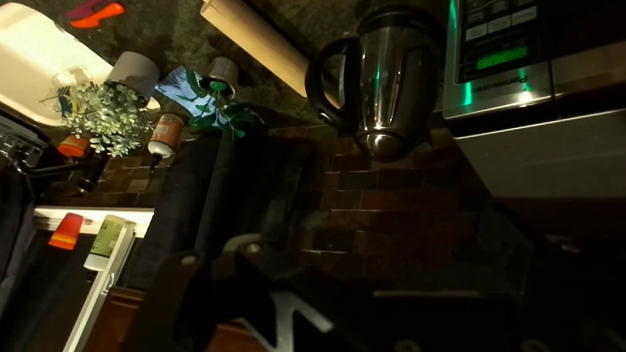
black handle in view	Yes.
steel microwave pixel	[543, 161]
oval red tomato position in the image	No oval red tomato in view.
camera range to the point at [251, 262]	10.9 cm.
